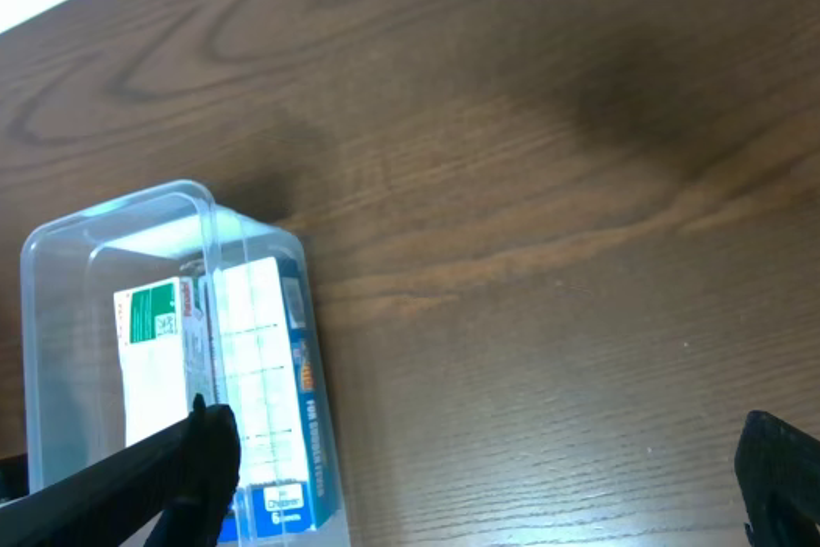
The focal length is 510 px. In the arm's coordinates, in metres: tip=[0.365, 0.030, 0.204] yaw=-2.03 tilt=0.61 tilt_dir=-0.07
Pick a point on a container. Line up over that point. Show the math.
Container: at (153, 236)
Spot straight below the gripper: (580, 370)
Offset right in the picture ≈ -0.236 m
Offset up in the picture ≈ 0.076 m
Picture right, in the arm's axes = (cos(yaw), sin(yaw)) = (cos(-2.03), sin(-2.03)) = (-0.443, -0.896)
Picture up, in the arm's axes = (-sin(yaw), cos(yaw)) = (0.896, -0.443)
Move = offset right × picture right + offset up × picture up = -0.236 × (-0.443, -0.896) + 0.076 × (0.896, -0.443) = (0.173, 0.178) m
Goal = tip + move = (0.365, 0.030) + (0.173, 0.178) = (0.538, 0.208) m
Distance to move = √(0.173² + 0.178²) = 0.248 m
Already lined up (within 0.02 m)? 0.248 ≥ 0.02, so no
